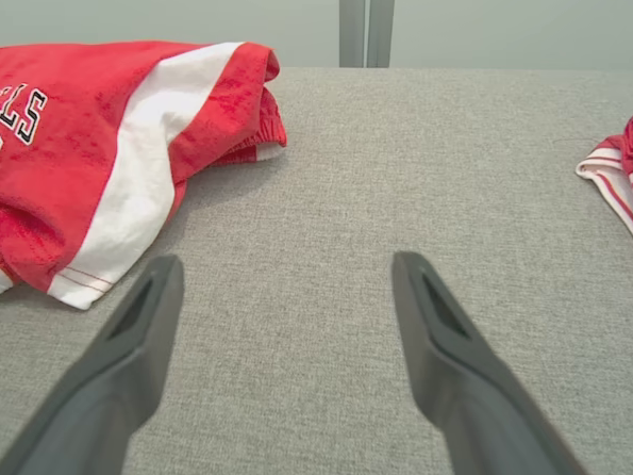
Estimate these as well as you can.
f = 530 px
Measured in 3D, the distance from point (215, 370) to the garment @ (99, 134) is 0.129 m.
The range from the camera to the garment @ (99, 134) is 0.252 m.
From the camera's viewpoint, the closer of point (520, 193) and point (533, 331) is point (533, 331).
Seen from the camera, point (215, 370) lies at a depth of 0.229 m.
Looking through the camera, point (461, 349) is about 0.085 m away.
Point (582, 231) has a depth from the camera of 0.289 m.
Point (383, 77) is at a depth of 0.460 m.
